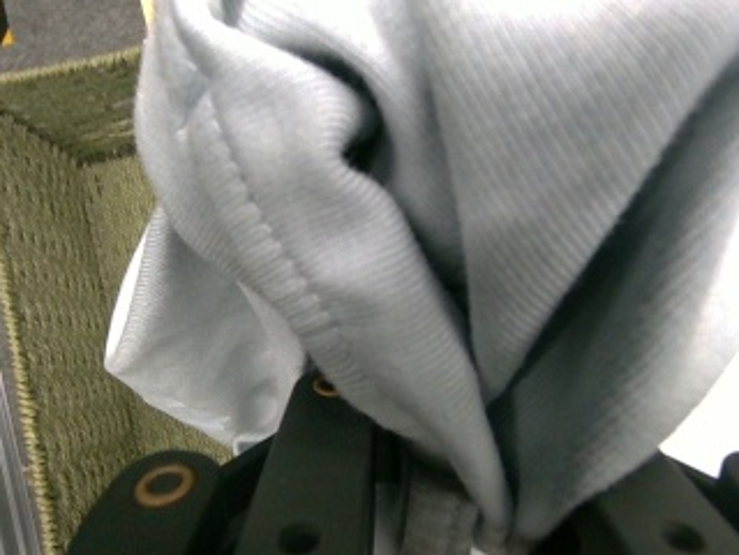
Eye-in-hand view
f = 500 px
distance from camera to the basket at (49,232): 335mm.
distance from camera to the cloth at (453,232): 64mm.
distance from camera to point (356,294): 62mm.
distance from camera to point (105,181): 394mm.
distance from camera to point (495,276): 61mm.
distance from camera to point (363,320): 63mm.
